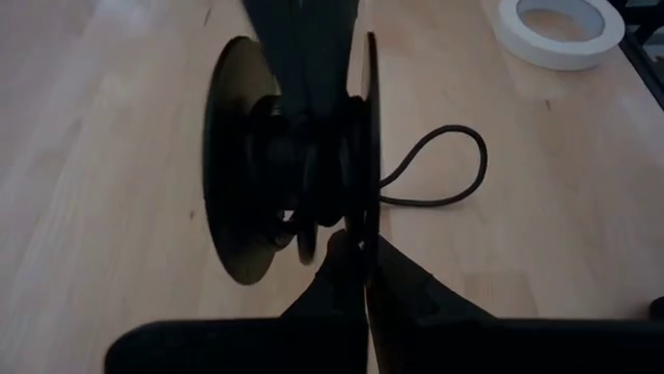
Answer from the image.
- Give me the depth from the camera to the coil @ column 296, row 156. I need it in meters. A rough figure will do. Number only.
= 0.10
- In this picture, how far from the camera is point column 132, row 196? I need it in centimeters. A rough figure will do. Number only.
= 27
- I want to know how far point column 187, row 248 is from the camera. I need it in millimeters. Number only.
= 243
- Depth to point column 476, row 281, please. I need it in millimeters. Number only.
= 228
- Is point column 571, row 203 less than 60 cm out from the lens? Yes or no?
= yes
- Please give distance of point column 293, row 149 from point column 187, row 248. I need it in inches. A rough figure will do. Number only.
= 7
